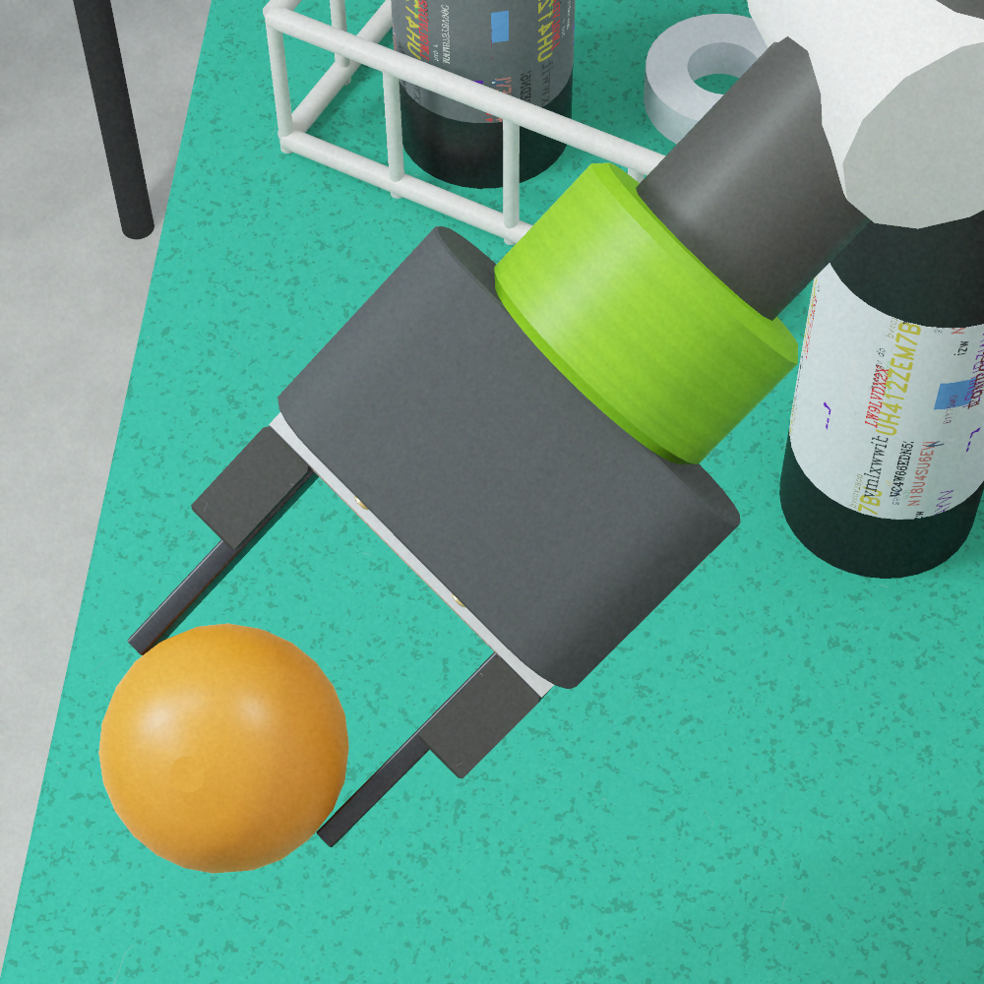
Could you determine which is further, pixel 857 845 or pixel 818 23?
pixel 857 845

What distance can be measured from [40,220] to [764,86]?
1490mm

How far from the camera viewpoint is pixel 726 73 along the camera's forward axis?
100.4cm

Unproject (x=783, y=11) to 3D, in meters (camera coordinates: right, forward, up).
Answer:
(0.069, 0.527, 0.113)

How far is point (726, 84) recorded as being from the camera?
3.285ft

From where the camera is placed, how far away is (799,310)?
3.039ft

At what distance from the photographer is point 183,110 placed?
79.13 inches

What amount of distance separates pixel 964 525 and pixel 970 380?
105mm

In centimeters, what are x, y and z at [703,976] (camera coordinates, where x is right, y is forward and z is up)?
(7.1, 76.0, -16.4)

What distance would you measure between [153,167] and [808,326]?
4.174 feet

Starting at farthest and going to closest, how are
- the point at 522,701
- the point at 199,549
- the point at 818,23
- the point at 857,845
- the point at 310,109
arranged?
the point at 310,109
the point at 199,549
the point at 857,845
the point at 522,701
the point at 818,23

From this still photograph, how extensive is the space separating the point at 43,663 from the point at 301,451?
1165 millimetres

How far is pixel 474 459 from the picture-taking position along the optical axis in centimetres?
54.1

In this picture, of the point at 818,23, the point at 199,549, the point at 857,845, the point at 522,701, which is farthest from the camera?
the point at 199,549

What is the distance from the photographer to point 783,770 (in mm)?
804

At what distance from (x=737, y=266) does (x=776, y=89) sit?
4.2 centimetres

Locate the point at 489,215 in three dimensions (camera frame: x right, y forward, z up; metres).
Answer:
(-0.001, 0.943, 0.116)

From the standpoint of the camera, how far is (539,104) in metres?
0.94

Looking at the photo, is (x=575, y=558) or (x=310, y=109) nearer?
(x=575, y=558)

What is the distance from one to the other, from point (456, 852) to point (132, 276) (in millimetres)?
1190

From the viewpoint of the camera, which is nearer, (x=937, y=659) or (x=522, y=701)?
(x=522, y=701)

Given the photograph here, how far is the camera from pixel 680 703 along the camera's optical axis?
0.82m

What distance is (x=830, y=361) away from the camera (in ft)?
2.53
